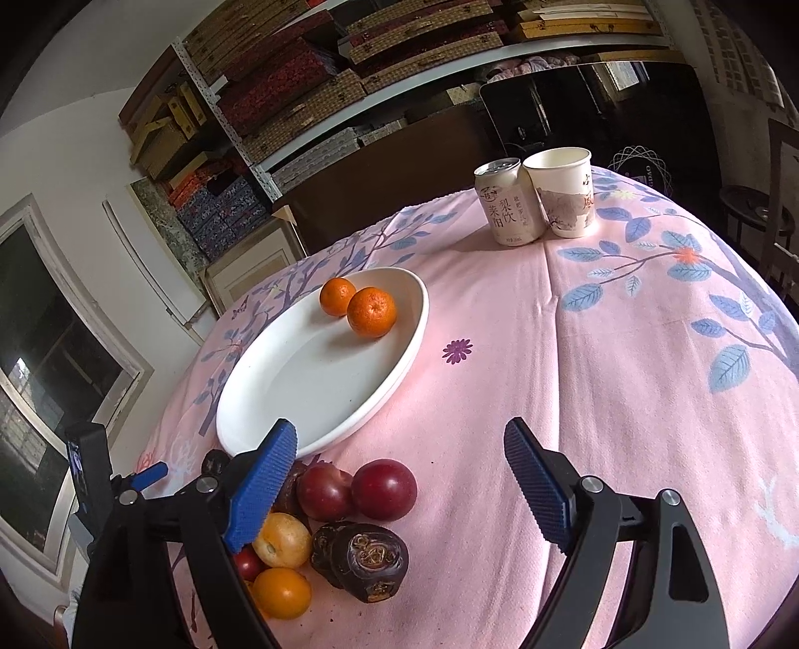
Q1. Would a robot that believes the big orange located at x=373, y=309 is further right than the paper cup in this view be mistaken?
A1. Yes

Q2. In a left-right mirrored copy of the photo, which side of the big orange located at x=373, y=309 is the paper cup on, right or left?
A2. Left

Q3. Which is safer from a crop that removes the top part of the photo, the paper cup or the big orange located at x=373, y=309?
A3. The big orange

